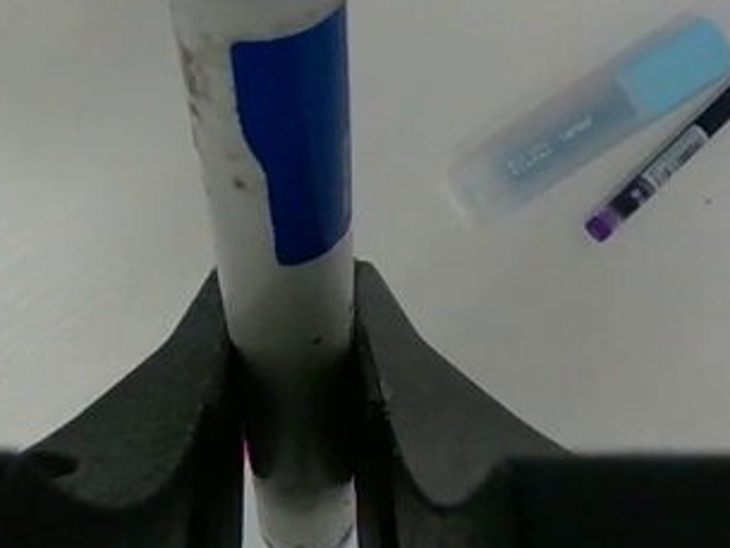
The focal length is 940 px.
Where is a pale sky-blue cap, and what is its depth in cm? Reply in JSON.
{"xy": [676, 68], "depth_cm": 35.0}
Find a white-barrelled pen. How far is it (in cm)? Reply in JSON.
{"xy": [266, 202], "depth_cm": 9.2}
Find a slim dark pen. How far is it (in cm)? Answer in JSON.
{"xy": [697, 142], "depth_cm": 35.8}
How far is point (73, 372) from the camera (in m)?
0.33
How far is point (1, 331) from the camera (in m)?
0.33
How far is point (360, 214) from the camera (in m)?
0.35
